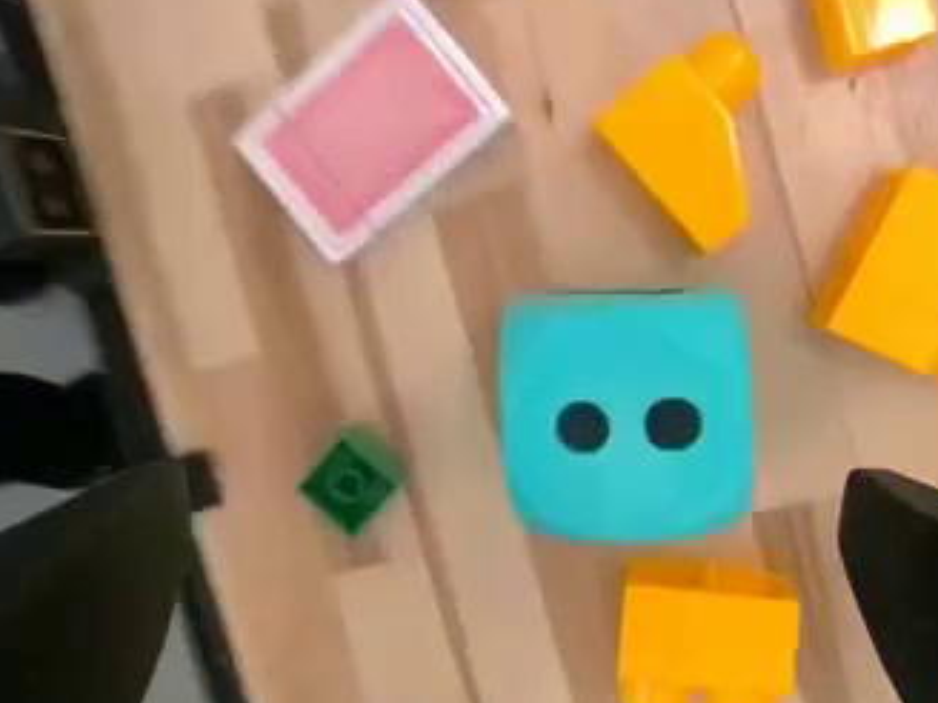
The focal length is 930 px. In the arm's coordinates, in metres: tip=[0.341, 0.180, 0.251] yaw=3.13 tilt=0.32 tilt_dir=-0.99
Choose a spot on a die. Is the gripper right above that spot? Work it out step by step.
Die: at (624, 410)
Going straight down, the gripper lands at: (577, 350)
Gap right in the picture ≈ 0.015 m
Gap up in the picture ≈ -0.019 m
Picture right, in the arm's axes = (cos(yaw), sin(yaw)) = (cos(3.13), sin(3.13)) = (-1.000, 0.012)
Picture up, in the arm's axes = (-sin(yaw), cos(yaw)) = (-0.012, -1.000)
Move = gap right * picture right + gap up * picture up = 0.015 * (-1.000, 0.012) + (-0.019) * (-0.012, -1.000) = (-0.015, 0.019) m
Goal = tip + move = (0.341, 0.180) + (-0.015, 0.019) = (0.326, 0.199) m
Length of the move = sqrt((-0.015)^2 + 0.019^2) = 0.024 m
Lined up (within 0.02 m)? 0.024 >= 0.02, so no
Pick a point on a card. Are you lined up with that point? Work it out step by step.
Card: at (370, 121)
Going straight down, the gripper lands at: (577, 350)
Gap right in the picture ≈ -0.083 m
Gap up in the picture ≈ 0.082 m
Picture right, in the arm's axes = (cos(yaw), sin(yaw)) = (cos(3.13), sin(3.13)) = (-1.000, 0.012)
Picture up, in the arm's axes = (-sin(yaw), cos(yaw)) = (-0.012, -1.000)
Move = gap right * picture right + gap up * picture up = -0.083 * (-1.000, 0.012) + 0.082 * (-0.012, -1.000) = (0.082, -0.083) m
Goal = tip + move = (0.341, 0.180) + (0.082, -0.083) = (0.423, 0.097) m
Length of the move = sqrt(0.082^2 + (-0.083)^2) = 0.117 m
Lined up (within 0.02 m)? 0.117 >= 0.02, so no
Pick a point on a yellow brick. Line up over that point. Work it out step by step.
Yellow brick: at (710, 641)
Going straight down, the gripper lands at: (577, 350)
Gap right in the picture ≈ 0.050 m
Gap up in the picture ≈ -0.112 m
Picture right, in the arm's axes = (cos(yaw), sin(yaw)) = (cos(3.13), sin(3.13)) = (-1.000, 0.012)
Picture up, in the arm's axes = (-sin(yaw), cos(yaw)) = (-0.012, -1.000)
Move = gap right * picture right + gap up * picture up = 0.050 * (-1.000, 0.012) + (-0.112) * (-0.012, -1.000) = (-0.049, 0.113) m
Goal = tip + move = (0.341, 0.180) + (-0.049, 0.113) = (0.292, 0.293) m
Length of the move = sqrt((-0.049)^2 + 0.113^2) = 0.123 m
Lined up already (within 0.02 m)? 0.123 >= 0.02, so no
